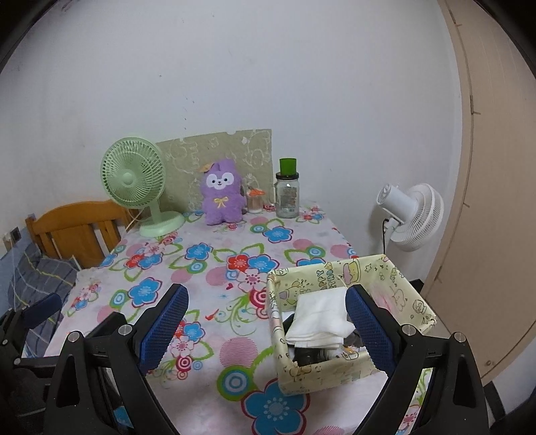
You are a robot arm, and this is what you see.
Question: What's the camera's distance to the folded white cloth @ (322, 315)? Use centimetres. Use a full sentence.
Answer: Along the camera's viewing axis, the folded white cloth @ (322, 315) is 21.7 cm out.

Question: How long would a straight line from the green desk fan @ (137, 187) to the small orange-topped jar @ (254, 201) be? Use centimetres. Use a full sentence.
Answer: The Euclidean distance from the green desk fan @ (137, 187) to the small orange-topped jar @ (254, 201) measures 37.9 cm.

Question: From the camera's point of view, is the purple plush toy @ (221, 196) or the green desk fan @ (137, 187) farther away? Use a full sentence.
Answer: Ranking the green desk fan @ (137, 187) and the purple plush toy @ (221, 196) by depth, the farther comes out as the purple plush toy.

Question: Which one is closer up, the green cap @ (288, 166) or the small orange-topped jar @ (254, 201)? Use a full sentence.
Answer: Weighing the green cap @ (288, 166) against the small orange-topped jar @ (254, 201) for camera distance, the nearer is the green cap.

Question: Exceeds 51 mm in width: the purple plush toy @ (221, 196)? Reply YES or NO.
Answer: YES

